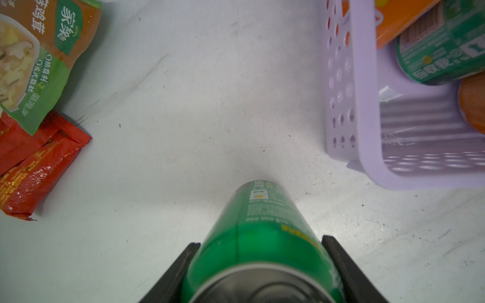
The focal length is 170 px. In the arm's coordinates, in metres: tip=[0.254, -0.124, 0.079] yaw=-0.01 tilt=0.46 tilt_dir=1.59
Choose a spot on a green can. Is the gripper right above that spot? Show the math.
Green can: pixel (260, 238)
Spot straight below the gripper: (252, 208)
Error right in the image ≈ 0.004 m
Error up in the image ≈ 0.022 m (measured in the arm's xy plane; from this camera angle, the point appears below the landing spot)
Image right, in the arm's axes = (cos(yaw), sin(yaw)) = (cos(-0.01), sin(-0.01)) = (1.000, -0.010)
Image up, in the arm's axes = (-sin(yaw), cos(yaw)) = (0.010, 1.000)
Move = error right × image right + error up × image up = 0.004 × (1.000, -0.010) + 0.022 × (0.010, 1.000) = (0.004, 0.022) m
Goal = tip + move = (0.254, -0.124) + (0.004, 0.022) = (0.258, -0.102) m
Distance to move = √(0.004² + 0.022²) = 0.022 m
Lined up (within 0.02 m)? 0.022 ≥ 0.02, so no
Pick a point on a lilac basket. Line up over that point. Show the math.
Lilac basket: pixel (406, 140)
Spot straight below the gripper: (252, 208)
Error right in the image ≈ 0.137 m
Error up in the image ≈ 0.058 m
Image right, in the arm's axes = (cos(yaw), sin(yaw)) = (cos(-0.01), sin(-0.01)) = (1.000, -0.010)
Image up, in the arm's axes = (-sin(yaw), cos(yaw)) = (0.010, 1.000)
Move = error right × image right + error up × image up = 0.137 × (1.000, -0.010) + 0.058 × (0.010, 1.000) = (0.138, 0.057) m
Goal = tip + move = (0.254, -0.124) + (0.138, 0.057) = (0.392, -0.067) m
Distance to move = √(0.138² + 0.057²) = 0.149 m
Already lined up (within 0.02 m)? 0.149 ≥ 0.02, so no
